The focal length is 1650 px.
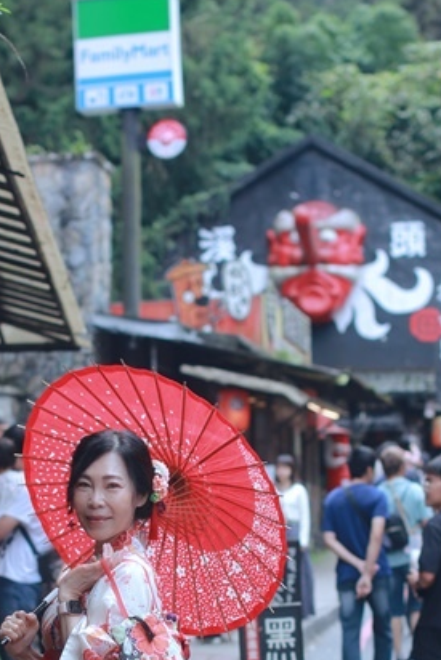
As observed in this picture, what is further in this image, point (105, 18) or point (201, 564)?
point (105, 18)

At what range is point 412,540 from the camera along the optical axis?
45.8ft

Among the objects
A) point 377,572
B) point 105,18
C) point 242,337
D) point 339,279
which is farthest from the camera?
point 339,279

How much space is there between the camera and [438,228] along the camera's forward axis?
3970 cm

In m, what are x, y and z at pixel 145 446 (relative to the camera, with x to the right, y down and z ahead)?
(-0.20, 0.31, 4.39)

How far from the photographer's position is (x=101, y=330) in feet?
68.5

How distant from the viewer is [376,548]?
12084mm

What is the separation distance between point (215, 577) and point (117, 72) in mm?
16725

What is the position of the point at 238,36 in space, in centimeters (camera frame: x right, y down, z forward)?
(36, -629, 3641)

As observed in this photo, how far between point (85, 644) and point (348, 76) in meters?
42.6

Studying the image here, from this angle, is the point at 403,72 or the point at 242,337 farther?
the point at 403,72

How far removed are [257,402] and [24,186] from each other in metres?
17.6

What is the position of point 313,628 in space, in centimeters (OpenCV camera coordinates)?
(107, 341, 1870)

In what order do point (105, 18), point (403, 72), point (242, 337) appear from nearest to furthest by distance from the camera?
point (105, 18)
point (242, 337)
point (403, 72)

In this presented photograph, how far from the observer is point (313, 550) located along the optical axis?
105 feet

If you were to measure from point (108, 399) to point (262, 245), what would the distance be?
117ft

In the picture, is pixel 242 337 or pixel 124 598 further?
pixel 242 337

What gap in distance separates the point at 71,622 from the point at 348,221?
3471 centimetres

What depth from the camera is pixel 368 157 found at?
46.0 m

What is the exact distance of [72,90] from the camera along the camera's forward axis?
32.5m

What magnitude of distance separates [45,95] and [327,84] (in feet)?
50.0

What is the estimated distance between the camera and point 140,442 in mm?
4374

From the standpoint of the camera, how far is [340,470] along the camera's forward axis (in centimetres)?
2942
